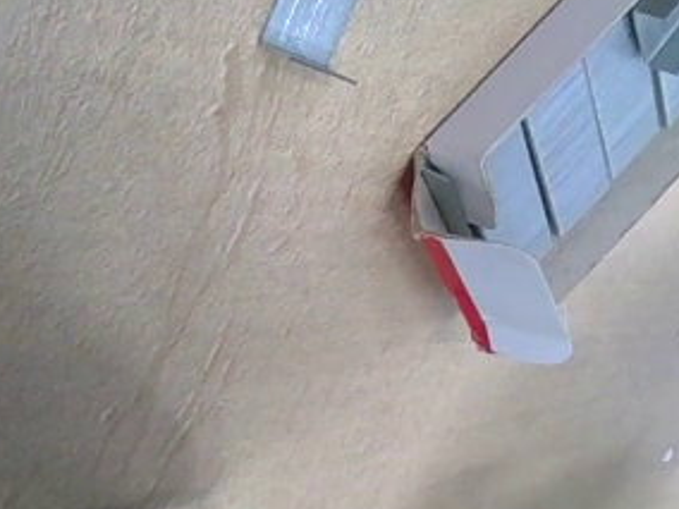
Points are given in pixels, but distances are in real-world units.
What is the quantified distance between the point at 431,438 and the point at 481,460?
0.076 feet

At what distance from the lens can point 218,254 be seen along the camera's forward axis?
0.134 meters

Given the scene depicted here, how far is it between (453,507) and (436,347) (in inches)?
2.08

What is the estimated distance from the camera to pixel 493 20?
0.490 ft

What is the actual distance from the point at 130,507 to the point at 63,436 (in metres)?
0.022

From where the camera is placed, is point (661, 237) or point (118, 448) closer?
point (118, 448)

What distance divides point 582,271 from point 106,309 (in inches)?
3.43

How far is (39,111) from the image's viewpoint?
0.106 metres

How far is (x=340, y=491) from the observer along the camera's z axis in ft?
0.600

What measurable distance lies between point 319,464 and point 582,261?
5.6 cm

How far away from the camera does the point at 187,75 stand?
0.117 metres

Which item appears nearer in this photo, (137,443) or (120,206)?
(120,206)

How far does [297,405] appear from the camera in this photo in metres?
0.162

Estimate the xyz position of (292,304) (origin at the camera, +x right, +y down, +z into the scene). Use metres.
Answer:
(-0.007, 0.008, 0.149)

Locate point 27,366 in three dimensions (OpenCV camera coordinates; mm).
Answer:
(-38, 14, 121)

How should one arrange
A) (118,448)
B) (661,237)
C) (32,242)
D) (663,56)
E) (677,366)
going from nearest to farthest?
(32,242), (118,448), (663,56), (661,237), (677,366)

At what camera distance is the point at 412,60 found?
5.59 inches

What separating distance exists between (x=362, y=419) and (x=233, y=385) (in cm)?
3.5

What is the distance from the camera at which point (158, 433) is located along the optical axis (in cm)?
14.3

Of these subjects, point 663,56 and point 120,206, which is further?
point 663,56

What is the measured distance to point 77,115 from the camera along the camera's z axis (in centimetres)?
11.0

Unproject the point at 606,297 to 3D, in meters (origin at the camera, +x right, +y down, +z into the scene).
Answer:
(0.053, 0.009, 0.215)

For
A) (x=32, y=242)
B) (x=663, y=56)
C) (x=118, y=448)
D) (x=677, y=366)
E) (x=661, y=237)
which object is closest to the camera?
(x=32, y=242)
